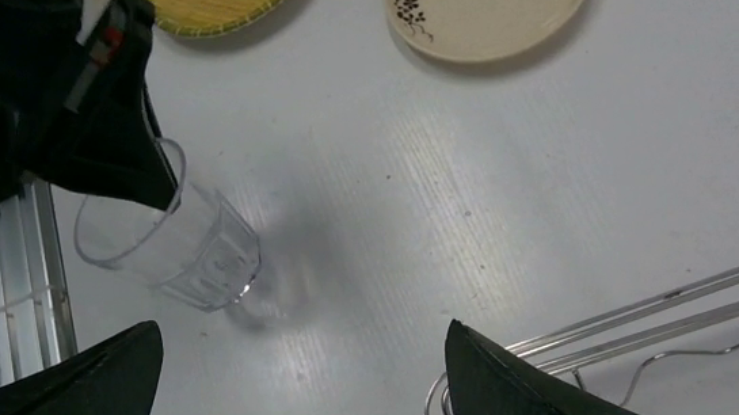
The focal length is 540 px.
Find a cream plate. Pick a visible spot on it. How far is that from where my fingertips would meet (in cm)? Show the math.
Where the fingertips would meet: at (301, 336), depth ≈ 14.9 cm
Cream plate: at (467, 4), depth ≈ 40.7 cm
Ahead = object depth − fingertip depth = 40.7 − 14.9 = 25.8 cm
Right of the fingertips ≈ 11.8 cm
Down from the fingertips ≈ -22.2 cm
Distance = √(ahead² + right² + down²) = √(25.8² + 11.8² + (-22.2)²) = 36.0 cm
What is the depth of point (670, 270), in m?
0.320
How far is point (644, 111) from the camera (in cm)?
34.9
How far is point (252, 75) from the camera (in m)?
0.450
